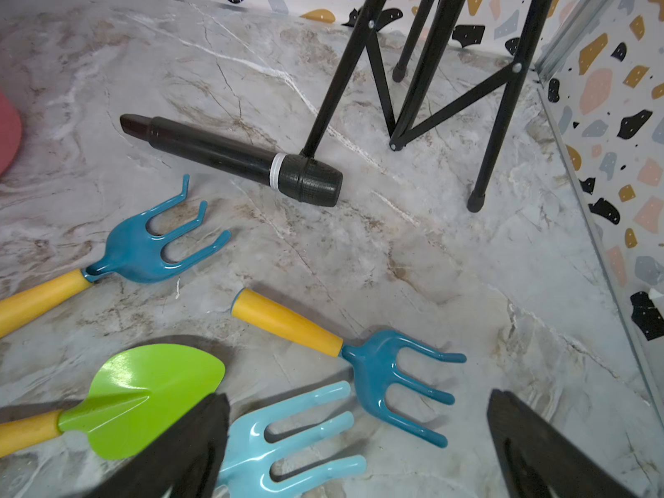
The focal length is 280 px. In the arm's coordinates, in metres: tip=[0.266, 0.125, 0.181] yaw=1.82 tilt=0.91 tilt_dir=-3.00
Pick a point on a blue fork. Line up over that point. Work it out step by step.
Blue fork: at (133, 251)
Where the gripper would land: (336, 395)
Offset right in the picture ≈ -0.191 m
Offset up in the picture ≈ 0.109 m
Picture right, in the arm's axes = (cos(yaw), sin(yaw)) = (cos(1.82), sin(1.82)) = (-0.247, 0.969)
Picture up, in the arm's axes = (-sin(yaw), cos(yaw)) = (-0.969, -0.247)
Move = offset right * picture right + offset up * picture up = -0.191 * (-0.247, 0.969) + 0.109 * (-0.969, -0.247) = (-0.058, -0.212) m
Target = tip + move = (0.266, 0.125) + (-0.058, -0.212) = (0.208, -0.087) m
Distance to move = sqrt((-0.058)^2 + (-0.212)^2) = 0.220 m
Lined up already (within 0.02 m)? 0.220 >= 0.02, so no
